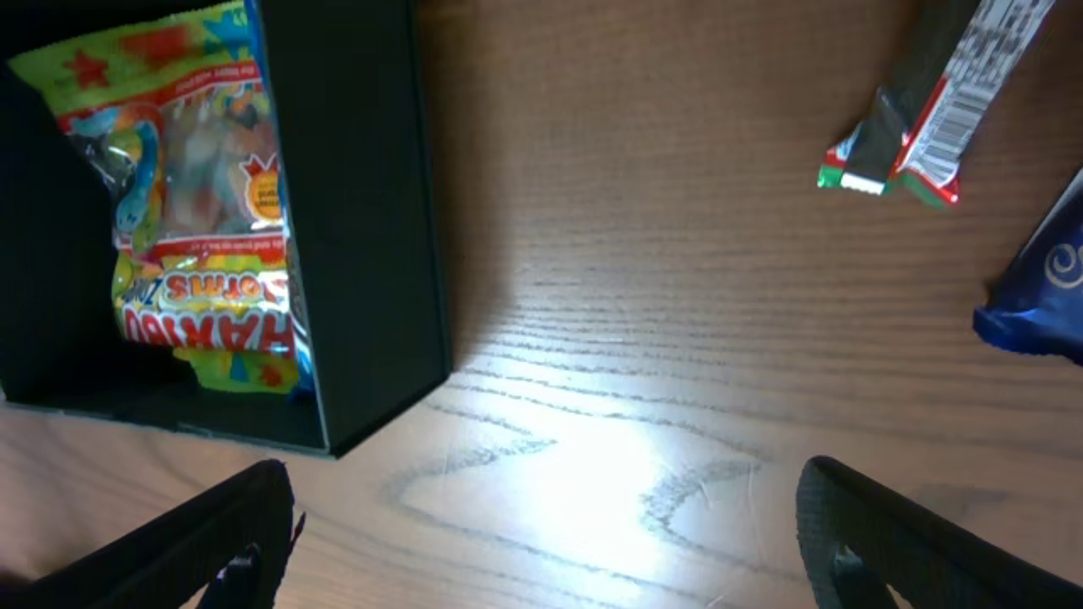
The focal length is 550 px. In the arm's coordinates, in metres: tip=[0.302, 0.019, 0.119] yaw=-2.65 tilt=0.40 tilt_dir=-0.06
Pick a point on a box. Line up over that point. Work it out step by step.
Box: at (80, 373)
Spot straight below the gripper: (653, 320)
Error right in the picture ≈ -0.284 m
Error up in the picture ≈ -0.043 m
Picture right, in the arm's axes = (cos(yaw), sin(yaw)) = (cos(-2.65), sin(-2.65)) = (-0.882, -0.472)
Picture up, in the arm's axes = (-sin(yaw), cos(yaw)) = (0.472, -0.882)
Move = error right × picture right + error up × picture up = -0.284 × (-0.882, -0.472) + (-0.043) × (0.472, -0.882) = (0.230, 0.172) m
Goal = tip + move = (0.302, 0.019) + (0.230, 0.172) = (0.532, 0.191) m
Length of the move = √(0.230² + 0.172²) = 0.287 m
Already lined up (within 0.02 m)? 0.287 ≥ 0.02, so no
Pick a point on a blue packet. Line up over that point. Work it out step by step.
Blue packet: at (1028, 322)
Spot straight below the gripper: (653, 320)
Error right in the picture ≈ 0.112 m
Error up in the picture ≈ 0.015 m
Picture right, in the arm's axes = (cos(yaw), sin(yaw)) = (cos(-2.65), sin(-2.65)) = (-0.882, -0.472)
Picture up, in the arm's axes = (-sin(yaw), cos(yaw)) = (0.472, -0.882)
Move = error right × picture right + error up × picture up = 0.112 × (-0.882, -0.472) + 0.015 × (0.472, -0.882) = (-0.092, -0.066) m
Goal = tip + move = (0.302, 0.019) + (-0.092, -0.066) = (0.210, -0.047) m
Length of the move = √((-0.092)² + (-0.066)²) = 0.113 m
Already lined up (within 0.02 m)? 0.113 ≥ 0.02, so no
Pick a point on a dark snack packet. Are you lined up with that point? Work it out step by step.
Dark snack packet: at (904, 146)
Spot straight below the gripper: (653, 320)
Error right in the picture ≈ 0.072 m
Error up in the picture ≈ 0.065 m
Picture right, in the arm's axes = (cos(yaw), sin(yaw)) = (cos(-2.65), sin(-2.65)) = (-0.882, -0.472)
Picture up, in the arm's axes = (-sin(yaw), cos(yaw)) = (0.472, -0.882)
Move = error right × picture right + error up × picture up = 0.072 × (-0.882, -0.472) + 0.065 × (0.472, -0.882) = (-0.033, -0.091) m
Goal = tip + move = (0.302, 0.019) + (-0.033, -0.091) = (0.269, -0.072) m
Length of the move = √((-0.033)² + (-0.091)²) = 0.097 m
Lined up (within 0.02 m)? 0.097 ≥ 0.02, so no
